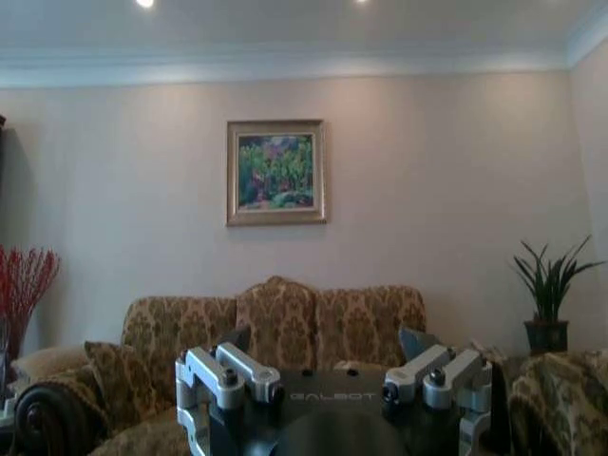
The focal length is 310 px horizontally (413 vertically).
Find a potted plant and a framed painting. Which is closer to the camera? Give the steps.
Potted plant: at (550, 290), depth ≈ 214.7 cm
Framed painting: at (276, 172), depth ≈ 247.0 cm
Comparison: 214.7 < 247.0
Closer to the camera: potted plant
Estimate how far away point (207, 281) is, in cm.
232.8
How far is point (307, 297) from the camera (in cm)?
209.6
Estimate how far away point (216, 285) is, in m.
2.327
